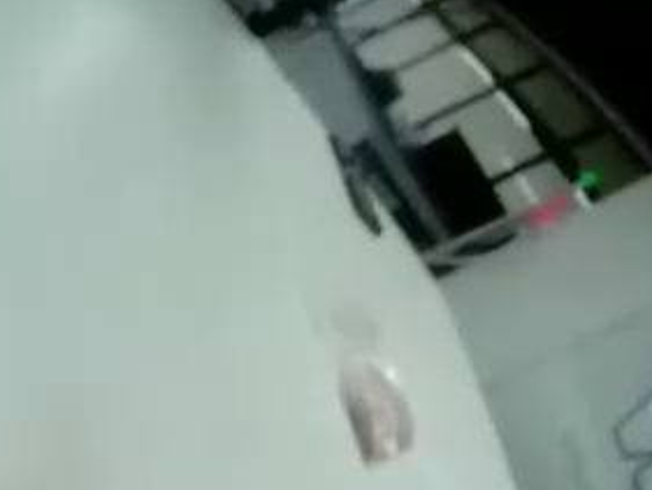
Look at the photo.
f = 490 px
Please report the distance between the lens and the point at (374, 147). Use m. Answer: 2.275 metres
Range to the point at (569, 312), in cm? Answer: 248.1 centimetres
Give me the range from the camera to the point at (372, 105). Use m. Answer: 2.430 metres
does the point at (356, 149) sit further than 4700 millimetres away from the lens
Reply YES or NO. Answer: NO
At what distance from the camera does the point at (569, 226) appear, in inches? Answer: 105.2 inches
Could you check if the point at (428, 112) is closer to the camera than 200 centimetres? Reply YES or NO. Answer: NO
